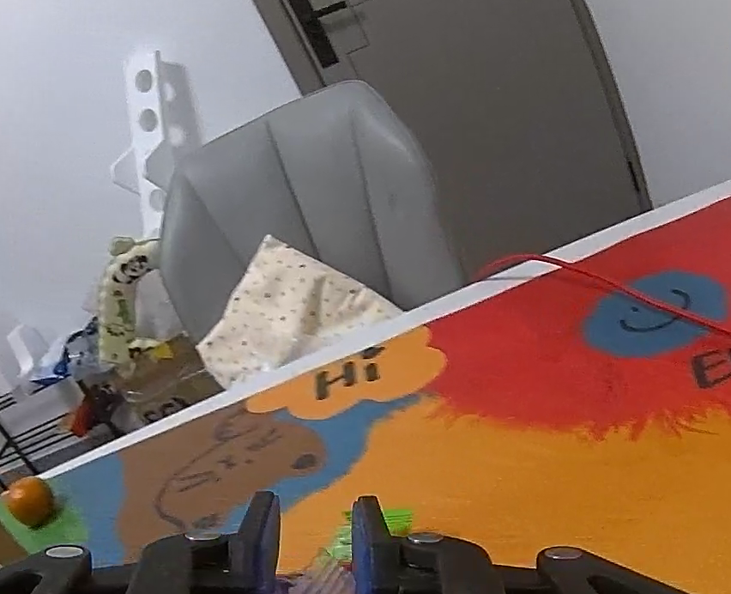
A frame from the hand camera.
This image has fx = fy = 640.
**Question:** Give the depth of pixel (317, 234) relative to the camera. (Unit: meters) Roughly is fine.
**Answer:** About 1.05 m

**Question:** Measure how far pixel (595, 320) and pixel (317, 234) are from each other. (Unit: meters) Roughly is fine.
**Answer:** About 0.70 m

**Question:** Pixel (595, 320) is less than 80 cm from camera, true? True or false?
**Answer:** True

